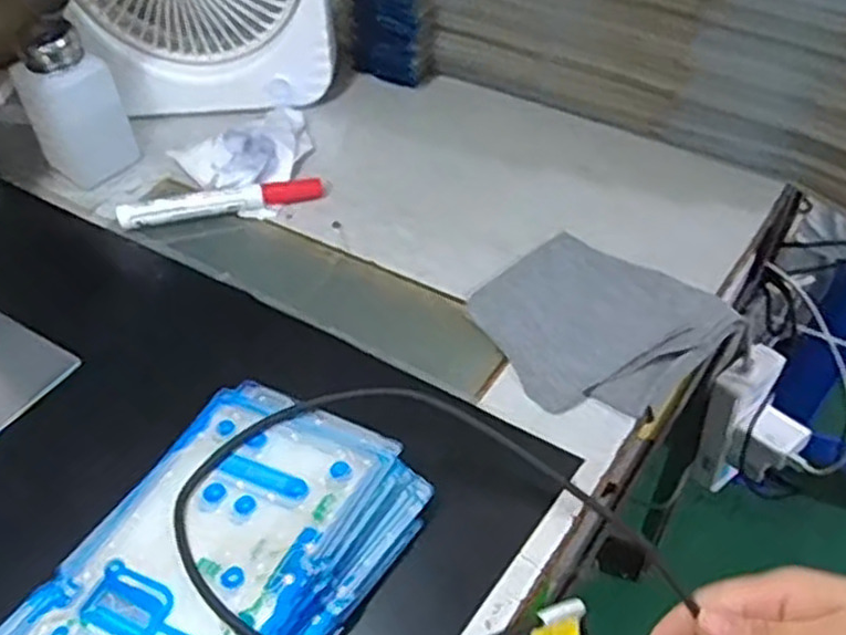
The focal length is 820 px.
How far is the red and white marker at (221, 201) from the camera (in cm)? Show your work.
Opposite edges: (116, 216), (326, 189)
Physical size across the line of sight ≈ 14.6 cm
Size in pixels = sqrt((326 - 116)^2 + (216 - 189)^2) = 212 px
Depth = focal length * physical size / size in pixels = 820 * 14.6 / 212 = 56.5 cm
